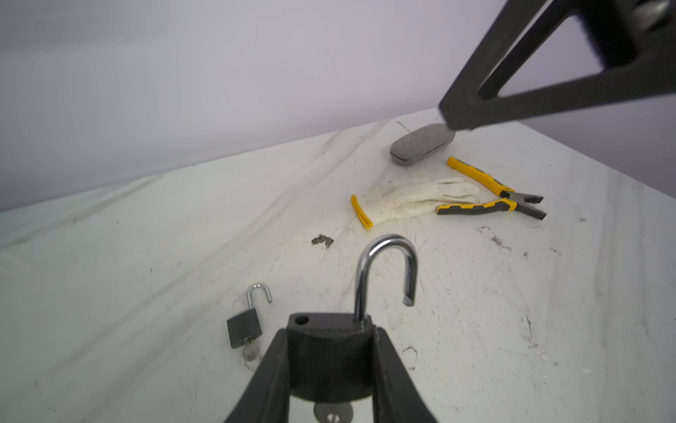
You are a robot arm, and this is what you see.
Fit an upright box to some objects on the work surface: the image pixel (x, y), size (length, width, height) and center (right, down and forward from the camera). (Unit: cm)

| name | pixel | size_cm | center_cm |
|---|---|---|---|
| white glove | [418, 195] | [20.1, 7.3, 2.3] | [12.5, -2.7, 39.8] |

